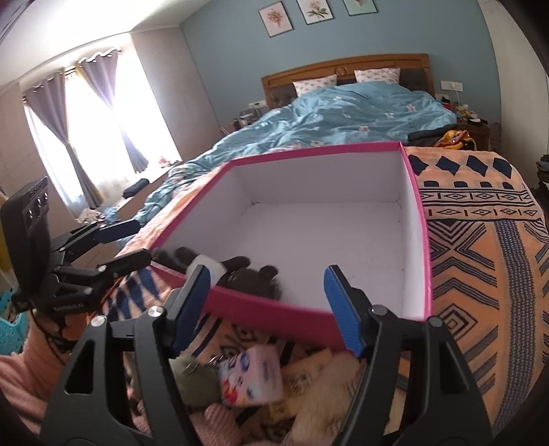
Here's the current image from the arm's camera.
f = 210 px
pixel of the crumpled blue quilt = <343, 113>
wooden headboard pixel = <347, 67>
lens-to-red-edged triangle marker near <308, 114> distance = red-edged triangle marker not visible
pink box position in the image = <302, 310>
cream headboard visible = 0
